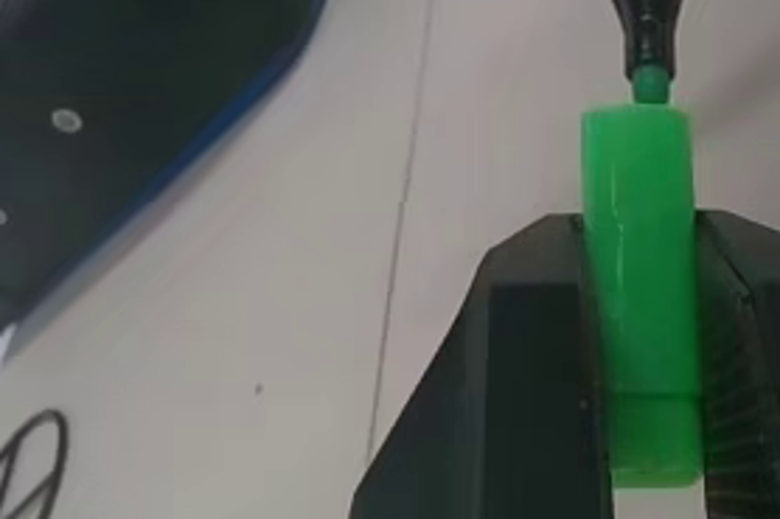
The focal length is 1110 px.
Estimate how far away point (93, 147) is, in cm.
54.6
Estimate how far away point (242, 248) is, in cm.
44.0
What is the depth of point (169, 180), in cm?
56.7
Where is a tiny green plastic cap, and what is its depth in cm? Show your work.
Location: (635, 144)
Edges: (635, 105), (648, 486)
Size in pixels = sqrt((648 - 635)**2 + (486 - 105)**2) = 381 px
Real size ~ 3.2 cm
Depth = focal length * real size / size in pixels = 1110 * 3.2 / 381 = 9.3 cm
